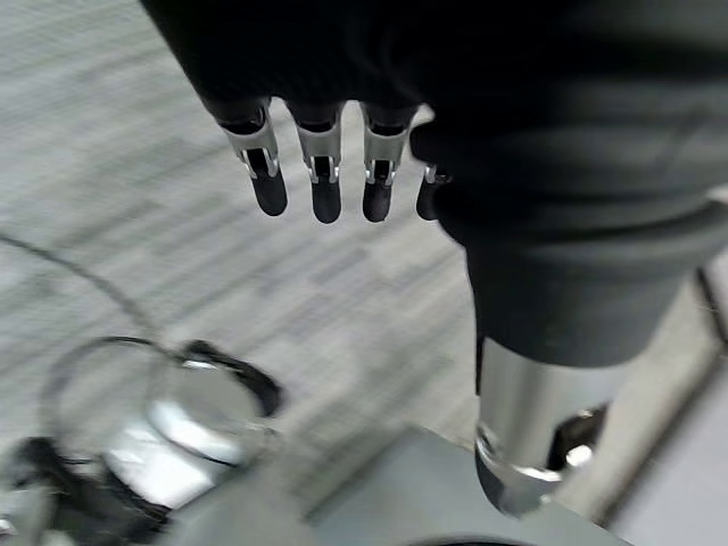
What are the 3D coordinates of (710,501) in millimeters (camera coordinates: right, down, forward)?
(822, 504, 848)

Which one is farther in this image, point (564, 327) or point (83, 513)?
point (83, 513)

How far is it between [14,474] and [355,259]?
0.518 meters

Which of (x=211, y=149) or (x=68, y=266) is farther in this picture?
(x=211, y=149)

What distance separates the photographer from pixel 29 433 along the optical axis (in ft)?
1.553

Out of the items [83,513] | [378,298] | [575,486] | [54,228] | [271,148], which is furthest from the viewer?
[575,486]

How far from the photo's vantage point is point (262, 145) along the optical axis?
14.3 centimetres

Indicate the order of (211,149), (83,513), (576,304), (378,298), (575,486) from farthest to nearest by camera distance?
1. (575,486)
2. (378,298)
3. (211,149)
4. (83,513)
5. (576,304)

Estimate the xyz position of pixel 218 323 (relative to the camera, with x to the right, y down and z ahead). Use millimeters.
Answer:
(-248, 50, 582)

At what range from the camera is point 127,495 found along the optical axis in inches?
10.41

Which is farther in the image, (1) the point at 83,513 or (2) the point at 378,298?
(2) the point at 378,298

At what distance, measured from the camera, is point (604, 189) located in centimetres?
5.1

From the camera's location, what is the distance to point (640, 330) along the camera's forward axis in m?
0.064

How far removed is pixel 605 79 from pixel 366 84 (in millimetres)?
44

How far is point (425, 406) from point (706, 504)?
763mm

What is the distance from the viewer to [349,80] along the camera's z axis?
7.1 cm

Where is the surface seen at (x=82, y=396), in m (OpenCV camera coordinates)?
(-0.406, 0.146, 0.503)

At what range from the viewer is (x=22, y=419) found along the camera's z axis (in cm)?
47.2

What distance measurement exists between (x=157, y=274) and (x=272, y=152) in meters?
0.491

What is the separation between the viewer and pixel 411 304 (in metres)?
0.721

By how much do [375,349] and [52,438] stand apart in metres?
0.494

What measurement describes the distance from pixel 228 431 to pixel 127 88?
1.888 ft

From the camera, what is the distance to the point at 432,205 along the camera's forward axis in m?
0.076
